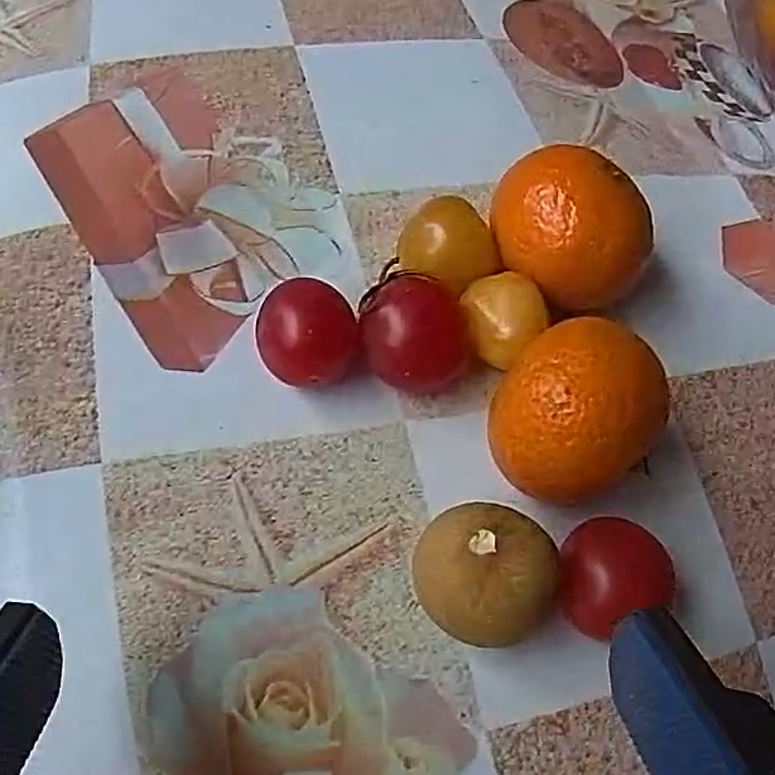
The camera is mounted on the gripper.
Of the tomato located at x=308, y=337 and the orange fruit located at x=581, y=405, which object has the smaller physical size?
A: the tomato
B: the orange fruit

A

In the picture, is the orange fruit located at x=581, y=405 further left or further right than the tomato located at x=308, y=337?
A: right
B: left

A

